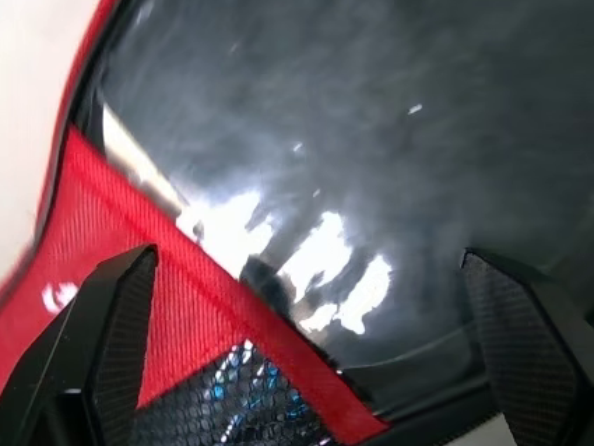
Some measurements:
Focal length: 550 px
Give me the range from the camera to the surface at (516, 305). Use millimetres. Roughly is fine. 107 mm
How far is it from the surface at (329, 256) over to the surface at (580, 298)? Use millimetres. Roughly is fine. 76 mm
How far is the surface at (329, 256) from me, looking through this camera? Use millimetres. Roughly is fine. 178 mm
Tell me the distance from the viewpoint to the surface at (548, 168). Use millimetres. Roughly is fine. 160 mm
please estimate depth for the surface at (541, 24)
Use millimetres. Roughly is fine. 159 mm
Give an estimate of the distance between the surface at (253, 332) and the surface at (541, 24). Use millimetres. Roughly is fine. 128 mm
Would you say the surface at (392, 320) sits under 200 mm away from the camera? Yes
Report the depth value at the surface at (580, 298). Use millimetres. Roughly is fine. 160 mm
